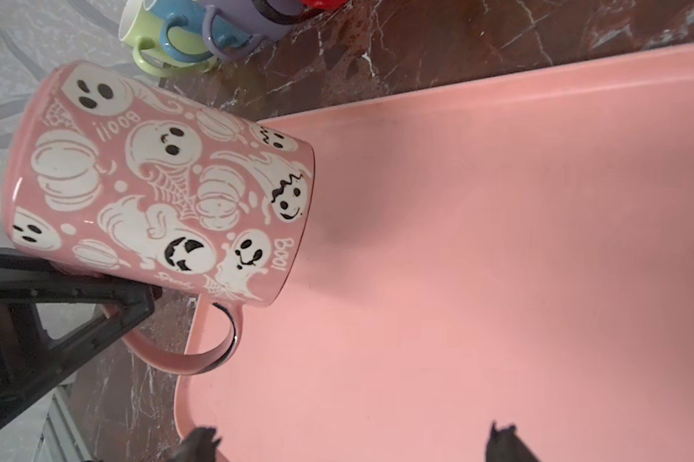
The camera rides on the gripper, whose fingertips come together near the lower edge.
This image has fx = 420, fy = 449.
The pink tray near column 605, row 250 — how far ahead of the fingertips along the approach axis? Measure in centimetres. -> 9.0 centimetres
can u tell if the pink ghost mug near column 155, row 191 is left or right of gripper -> Left
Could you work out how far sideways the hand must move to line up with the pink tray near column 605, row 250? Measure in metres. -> 0.108 metres right
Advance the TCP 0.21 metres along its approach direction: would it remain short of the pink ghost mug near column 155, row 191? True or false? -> False
